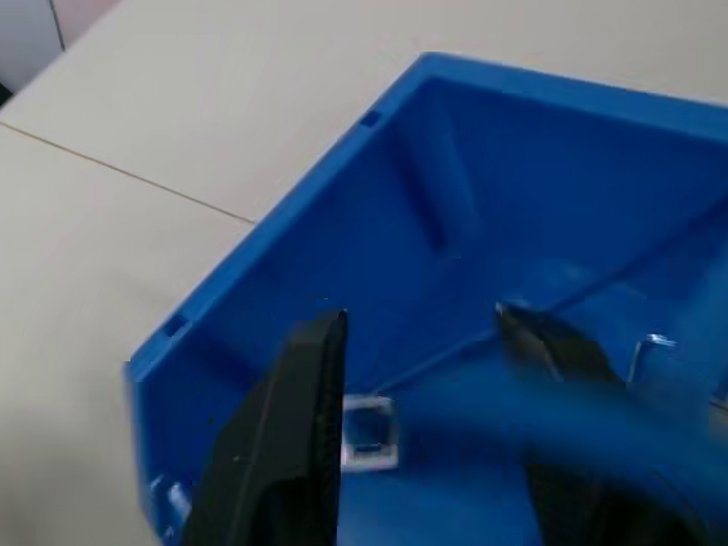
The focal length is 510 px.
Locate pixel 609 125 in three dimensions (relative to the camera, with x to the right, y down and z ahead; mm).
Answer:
(68, -40, 138)

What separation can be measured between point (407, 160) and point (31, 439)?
261 millimetres

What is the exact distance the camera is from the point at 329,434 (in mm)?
69

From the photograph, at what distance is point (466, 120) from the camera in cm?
17.6

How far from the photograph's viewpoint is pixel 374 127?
0.170 meters

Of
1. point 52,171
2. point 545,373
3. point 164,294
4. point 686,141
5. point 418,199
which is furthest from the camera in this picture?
point 52,171

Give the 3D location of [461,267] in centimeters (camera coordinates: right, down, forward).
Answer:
(4.1, -0.2, 21.3)

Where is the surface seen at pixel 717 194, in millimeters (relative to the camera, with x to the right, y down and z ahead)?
(93, -21, 131)

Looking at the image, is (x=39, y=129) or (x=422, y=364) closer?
(x=422, y=364)

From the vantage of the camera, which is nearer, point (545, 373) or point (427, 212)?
point (545, 373)

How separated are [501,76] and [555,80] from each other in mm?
17

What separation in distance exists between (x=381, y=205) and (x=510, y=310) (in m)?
0.099

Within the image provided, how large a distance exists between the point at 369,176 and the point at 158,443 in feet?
0.356

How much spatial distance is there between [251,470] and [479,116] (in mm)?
144

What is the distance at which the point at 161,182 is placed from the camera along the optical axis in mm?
386

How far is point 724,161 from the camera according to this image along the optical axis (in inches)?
4.88

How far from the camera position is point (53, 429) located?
0.281m

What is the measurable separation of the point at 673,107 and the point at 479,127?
6.0cm

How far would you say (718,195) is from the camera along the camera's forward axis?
13.1 cm

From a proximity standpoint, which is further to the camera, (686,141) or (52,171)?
(52,171)

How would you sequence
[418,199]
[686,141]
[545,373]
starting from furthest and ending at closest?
[418,199] → [686,141] → [545,373]

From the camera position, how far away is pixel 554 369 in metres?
0.074

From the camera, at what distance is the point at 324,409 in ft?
0.228
